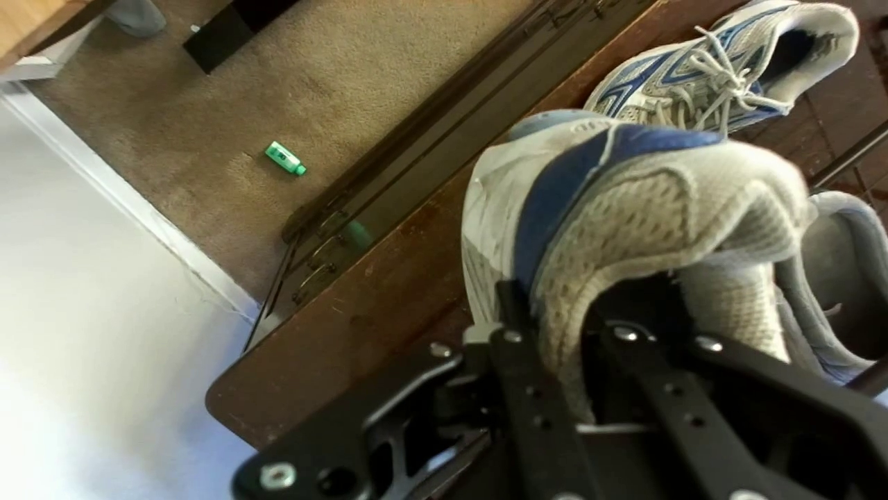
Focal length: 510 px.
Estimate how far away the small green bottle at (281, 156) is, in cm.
116.4
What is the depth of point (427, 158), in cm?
80.5
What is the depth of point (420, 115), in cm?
117.3
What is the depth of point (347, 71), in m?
1.21
